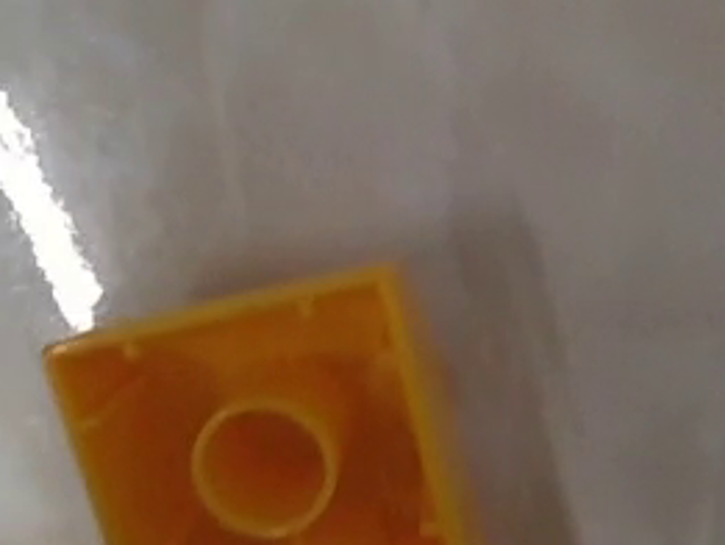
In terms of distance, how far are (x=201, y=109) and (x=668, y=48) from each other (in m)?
0.047

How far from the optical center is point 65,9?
112mm

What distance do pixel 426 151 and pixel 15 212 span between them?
0.044 m

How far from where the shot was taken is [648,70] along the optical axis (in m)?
0.107

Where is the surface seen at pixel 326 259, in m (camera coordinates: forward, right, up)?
(0.115, -0.004, 0.001)

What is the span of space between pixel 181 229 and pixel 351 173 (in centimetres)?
1.9

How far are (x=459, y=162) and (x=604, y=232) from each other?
0.016 metres

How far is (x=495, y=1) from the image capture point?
0.108 m

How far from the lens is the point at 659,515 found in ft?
0.383

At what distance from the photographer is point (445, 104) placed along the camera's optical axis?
110mm

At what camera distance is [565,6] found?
0.351ft

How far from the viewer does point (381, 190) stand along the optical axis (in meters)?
0.113

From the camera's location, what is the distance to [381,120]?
11.1cm

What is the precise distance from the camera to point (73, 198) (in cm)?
11.7

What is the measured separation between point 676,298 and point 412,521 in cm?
3.6

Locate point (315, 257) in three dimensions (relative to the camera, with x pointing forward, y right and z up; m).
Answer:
(0.115, -0.005, 0.002)

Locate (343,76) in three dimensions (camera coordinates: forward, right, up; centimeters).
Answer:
(11.1, -0.2, 2.0)
